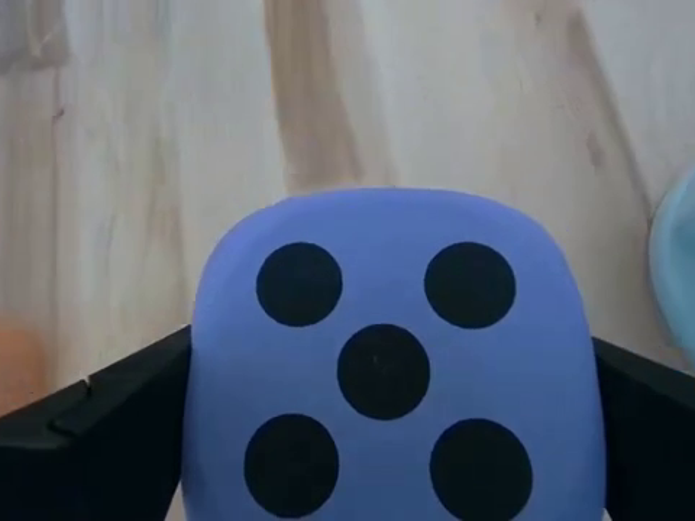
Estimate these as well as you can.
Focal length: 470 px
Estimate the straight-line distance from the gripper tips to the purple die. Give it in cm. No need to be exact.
around 3 centimeters

